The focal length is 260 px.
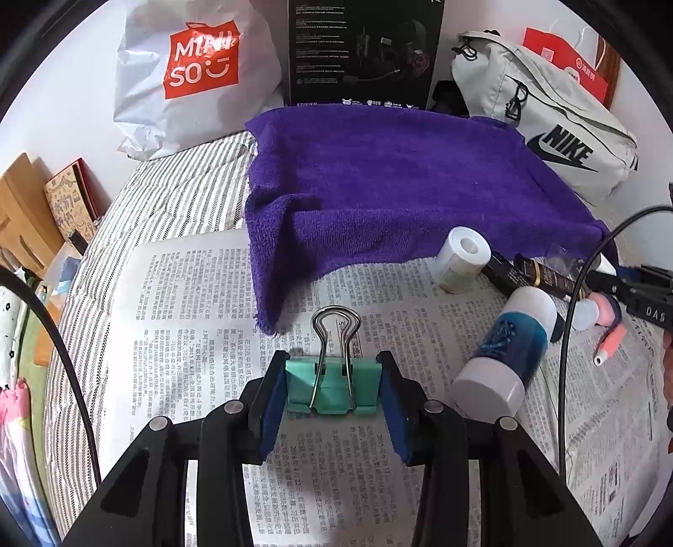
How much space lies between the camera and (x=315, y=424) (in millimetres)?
108

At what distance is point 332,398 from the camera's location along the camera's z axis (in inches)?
4.17

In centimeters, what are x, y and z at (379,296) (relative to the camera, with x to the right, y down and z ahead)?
(2.7, 0.3, 14.7)

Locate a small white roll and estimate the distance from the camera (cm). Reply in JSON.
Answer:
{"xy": [463, 257], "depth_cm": 12.8}

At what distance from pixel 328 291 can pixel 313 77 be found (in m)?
0.314

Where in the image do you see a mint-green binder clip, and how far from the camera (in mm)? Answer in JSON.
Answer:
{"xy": [332, 387], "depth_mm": 106}

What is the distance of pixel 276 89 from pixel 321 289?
31.1cm

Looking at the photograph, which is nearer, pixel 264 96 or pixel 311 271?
pixel 311 271

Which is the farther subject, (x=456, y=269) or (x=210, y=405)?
(x=456, y=269)

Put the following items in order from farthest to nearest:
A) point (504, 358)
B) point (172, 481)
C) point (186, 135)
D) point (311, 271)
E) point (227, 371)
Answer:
point (186, 135)
point (311, 271)
point (227, 371)
point (504, 358)
point (172, 481)

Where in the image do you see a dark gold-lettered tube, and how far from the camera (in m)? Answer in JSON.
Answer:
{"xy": [543, 274], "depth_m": 0.148}

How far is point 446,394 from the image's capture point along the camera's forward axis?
0.116 meters

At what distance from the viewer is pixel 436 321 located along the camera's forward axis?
5.48 inches

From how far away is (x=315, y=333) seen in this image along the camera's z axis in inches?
5.28

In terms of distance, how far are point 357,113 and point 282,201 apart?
20.3 cm

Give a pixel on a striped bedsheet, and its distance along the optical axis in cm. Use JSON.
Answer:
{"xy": [168, 185], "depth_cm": 21.7}

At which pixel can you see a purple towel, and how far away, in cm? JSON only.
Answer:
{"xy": [400, 185], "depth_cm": 20.0}

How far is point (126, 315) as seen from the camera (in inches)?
5.19

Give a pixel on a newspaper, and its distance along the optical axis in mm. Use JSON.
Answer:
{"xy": [189, 320], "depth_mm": 133}

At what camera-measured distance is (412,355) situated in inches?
5.04

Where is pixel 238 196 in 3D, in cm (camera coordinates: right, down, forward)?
(-8.1, -8.2, 20.1)

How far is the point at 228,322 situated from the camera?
135 mm

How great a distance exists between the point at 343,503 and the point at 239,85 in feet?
1.198
